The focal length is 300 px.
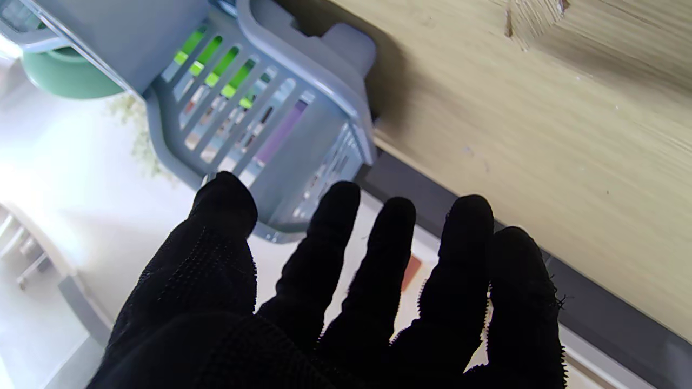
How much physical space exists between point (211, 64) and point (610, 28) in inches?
10.71

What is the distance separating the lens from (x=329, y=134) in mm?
264

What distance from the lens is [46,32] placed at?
28.2cm

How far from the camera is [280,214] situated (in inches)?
9.82

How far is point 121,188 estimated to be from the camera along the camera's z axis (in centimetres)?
81.7

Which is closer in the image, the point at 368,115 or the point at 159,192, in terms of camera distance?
the point at 368,115

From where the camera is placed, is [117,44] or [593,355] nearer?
[117,44]

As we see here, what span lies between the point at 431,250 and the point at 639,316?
338 mm

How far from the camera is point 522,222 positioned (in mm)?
457

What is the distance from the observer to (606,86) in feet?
0.507

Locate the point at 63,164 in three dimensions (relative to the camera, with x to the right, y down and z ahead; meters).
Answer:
(-0.782, -0.102, 0.837)

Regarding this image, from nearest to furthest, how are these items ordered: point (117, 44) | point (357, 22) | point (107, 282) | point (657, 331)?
1. point (117, 44)
2. point (357, 22)
3. point (657, 331)
4. point (107, 282)

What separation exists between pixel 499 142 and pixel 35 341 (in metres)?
1.095

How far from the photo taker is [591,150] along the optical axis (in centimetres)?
20.8

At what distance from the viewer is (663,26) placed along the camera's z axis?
113mm

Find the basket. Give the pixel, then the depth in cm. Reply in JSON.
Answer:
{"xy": [303, 80], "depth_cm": 24.8}

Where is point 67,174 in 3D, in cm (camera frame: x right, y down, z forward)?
(-76.5, -7.3, 83.2)
